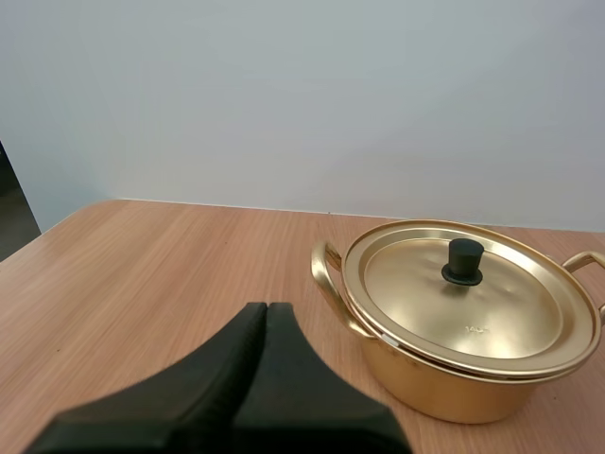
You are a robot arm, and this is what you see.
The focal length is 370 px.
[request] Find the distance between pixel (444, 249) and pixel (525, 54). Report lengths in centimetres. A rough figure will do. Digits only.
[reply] 25
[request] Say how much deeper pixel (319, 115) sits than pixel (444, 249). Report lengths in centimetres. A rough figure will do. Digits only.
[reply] 14
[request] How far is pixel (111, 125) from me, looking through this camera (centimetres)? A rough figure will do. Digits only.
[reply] 47
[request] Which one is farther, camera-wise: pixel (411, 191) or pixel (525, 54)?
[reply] pixel (411, 191)
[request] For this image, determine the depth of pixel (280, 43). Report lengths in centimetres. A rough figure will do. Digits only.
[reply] 40
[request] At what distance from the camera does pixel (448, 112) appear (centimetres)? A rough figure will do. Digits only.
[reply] 43
